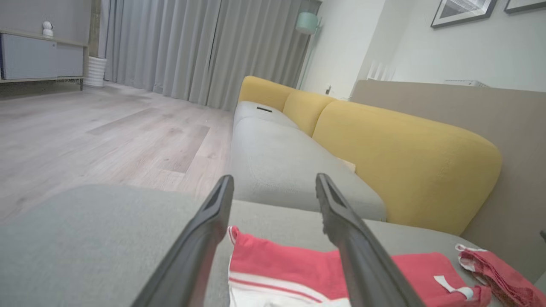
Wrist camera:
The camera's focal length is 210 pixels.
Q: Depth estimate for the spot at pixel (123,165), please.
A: 112.4 centimetres.
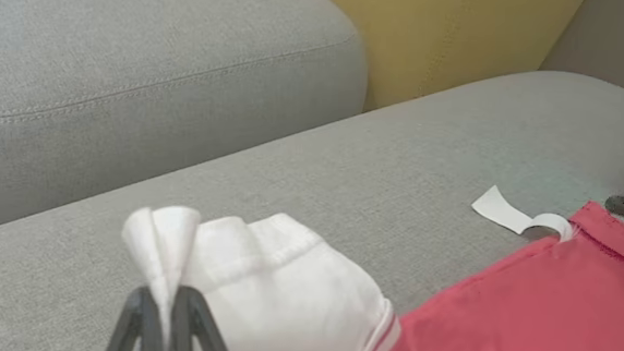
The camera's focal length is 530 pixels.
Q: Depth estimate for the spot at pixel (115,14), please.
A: 52.7 centimetres.
